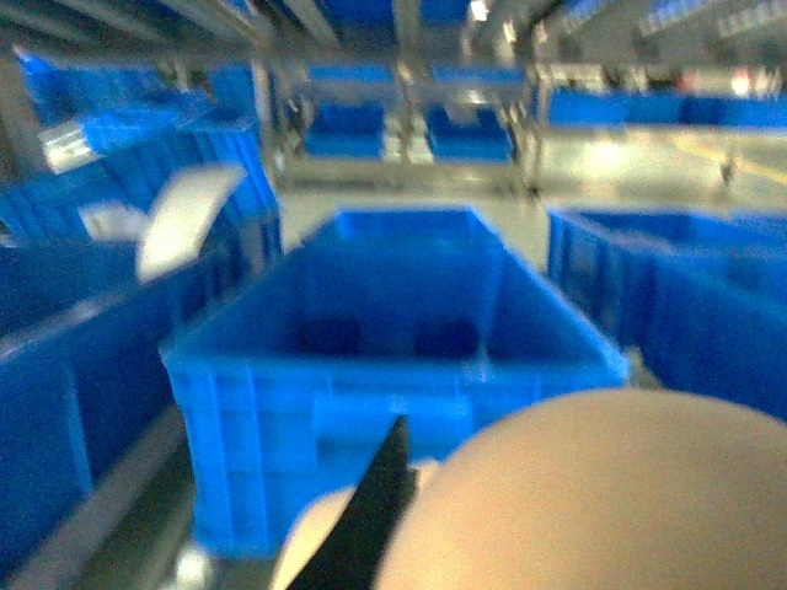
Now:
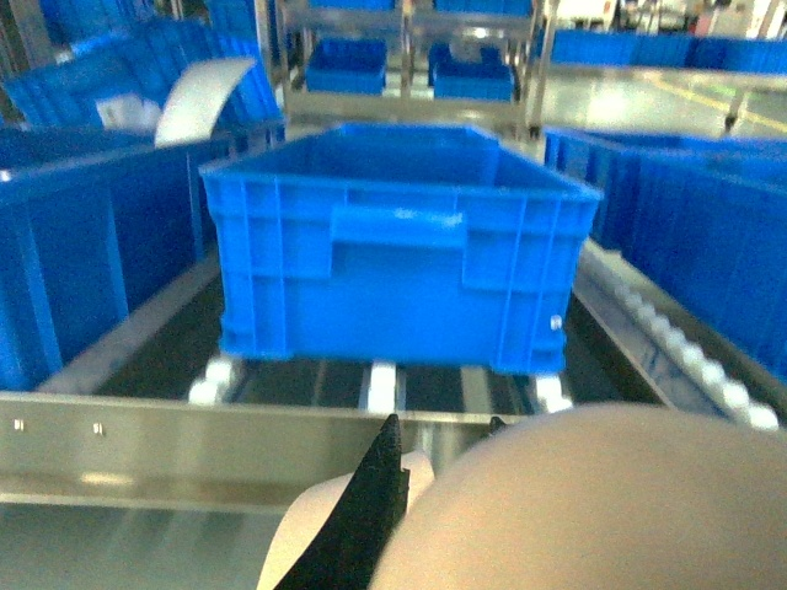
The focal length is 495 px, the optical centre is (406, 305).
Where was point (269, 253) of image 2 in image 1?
[245, 447]
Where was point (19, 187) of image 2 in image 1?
out of view
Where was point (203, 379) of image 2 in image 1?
[173, 580]
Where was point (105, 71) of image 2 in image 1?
[90, 183]
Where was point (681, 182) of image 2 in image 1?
[703, 296]
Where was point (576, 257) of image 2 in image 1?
hidden
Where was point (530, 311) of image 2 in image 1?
hidden
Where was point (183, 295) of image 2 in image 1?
[157, 457]
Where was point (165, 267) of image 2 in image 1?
[140, 414]
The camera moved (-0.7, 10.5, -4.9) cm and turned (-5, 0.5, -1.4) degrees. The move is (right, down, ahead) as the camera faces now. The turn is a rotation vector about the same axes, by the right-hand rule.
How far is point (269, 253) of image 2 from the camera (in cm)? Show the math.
In image 1: (245, 447)
Lens distortion: small
Corrected for the turn = (245, 447) rotated by (5, -0.5, 1.4) degrees = (241, 398)
Disparity in y = 398 - 253 = 145 px
Pixels from centre = 398 - 305 = 93 px
Depth = (focal length * move down - pixels from centre * move ahead) / disparity = (495 * 10.5 - 93 * (-4.9)) / 145 = (5197.5 - (-455.7)) / 145 = 5653.2 / 145 = 39.0 cm
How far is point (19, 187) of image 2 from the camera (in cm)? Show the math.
In image 1: out of view, so can't triangulate
Depth by eye ~ 33.7 cm
